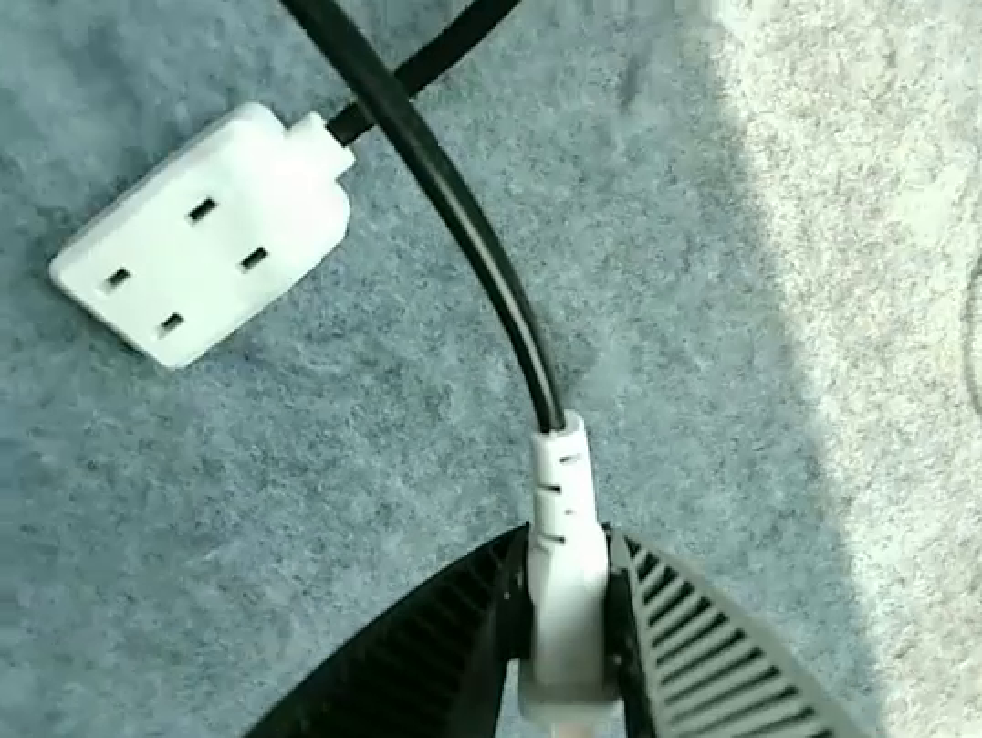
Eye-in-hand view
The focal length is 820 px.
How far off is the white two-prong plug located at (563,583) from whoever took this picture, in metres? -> 0.118 m
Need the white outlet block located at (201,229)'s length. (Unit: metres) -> 0.056 m
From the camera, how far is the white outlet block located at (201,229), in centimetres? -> 15.1 cm
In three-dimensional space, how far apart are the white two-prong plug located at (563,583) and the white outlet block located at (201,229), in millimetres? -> 95 mm
